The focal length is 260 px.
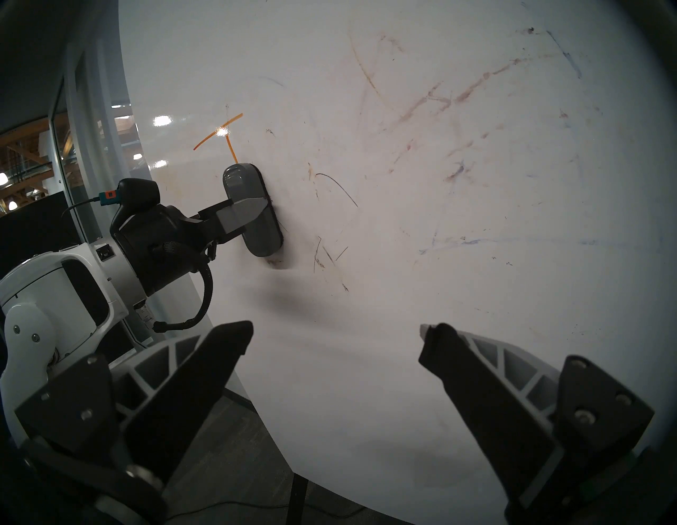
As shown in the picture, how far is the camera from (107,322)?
0.661 ft

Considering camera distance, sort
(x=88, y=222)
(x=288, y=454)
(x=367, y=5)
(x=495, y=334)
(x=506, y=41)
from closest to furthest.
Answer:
(x=506, y=41), (x=367, y=5), (x=495, y=334), (x=288, y=454), (x=88, y=222)

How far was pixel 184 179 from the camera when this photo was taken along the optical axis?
41.4 cm

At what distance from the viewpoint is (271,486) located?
1.041 m

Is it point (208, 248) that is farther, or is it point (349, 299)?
point (349, 299)

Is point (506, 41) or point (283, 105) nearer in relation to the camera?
point (506, 41)

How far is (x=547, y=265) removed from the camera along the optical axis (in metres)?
0.202

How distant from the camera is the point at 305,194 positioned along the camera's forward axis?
30.3cm

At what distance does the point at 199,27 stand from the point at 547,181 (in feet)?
1.428

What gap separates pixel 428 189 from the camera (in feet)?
0.759

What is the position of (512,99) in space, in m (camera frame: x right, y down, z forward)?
(0.134, -0.120, 0.169)

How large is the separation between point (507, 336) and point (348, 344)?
20.7 centimetres

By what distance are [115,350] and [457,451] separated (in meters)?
3.120

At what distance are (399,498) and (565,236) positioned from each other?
677 millimetres

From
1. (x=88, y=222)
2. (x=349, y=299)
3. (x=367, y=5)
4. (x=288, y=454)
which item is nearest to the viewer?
(x=367, y=5)

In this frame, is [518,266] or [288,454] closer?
[518,266]

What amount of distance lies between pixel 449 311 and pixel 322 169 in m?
0.206

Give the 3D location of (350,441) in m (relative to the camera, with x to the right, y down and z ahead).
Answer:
(0.032, 0.380, 0.494)

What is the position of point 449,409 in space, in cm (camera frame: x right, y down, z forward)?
(15.7, 20.8, 32.5)

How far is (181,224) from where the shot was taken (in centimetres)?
24.2

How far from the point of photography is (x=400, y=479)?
473 mm

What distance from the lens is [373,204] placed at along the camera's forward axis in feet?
0.870

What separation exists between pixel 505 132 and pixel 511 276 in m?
0.125
